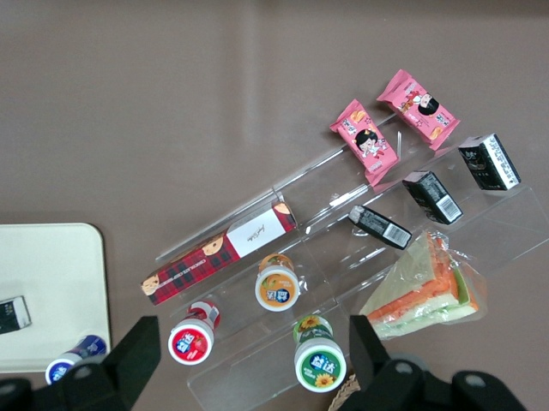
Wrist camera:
Q: What's the camera's distance to the sandwich @ (427, 290) (centimeters)? Format: JSON
A: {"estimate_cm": 33.8}
Q: Is the spot at pixel (499, 154) further back in the scene than the spot at pixel (270, 127)? Format: JSON
A: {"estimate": false}
Q: Can you tell how far the cream tray @ (51, 274) is from the camera (centimeters)? Format: JSON
A: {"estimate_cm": 57.7}
Q: For the log: distance between the sandwich @ (427, 290) and the spot at pixel (67, 265) (centimeters)? Format: JSON
A: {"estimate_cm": 57.5}
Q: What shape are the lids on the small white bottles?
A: Round
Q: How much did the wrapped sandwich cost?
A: Can't tell from the photo
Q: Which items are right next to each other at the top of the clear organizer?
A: Two pink packets
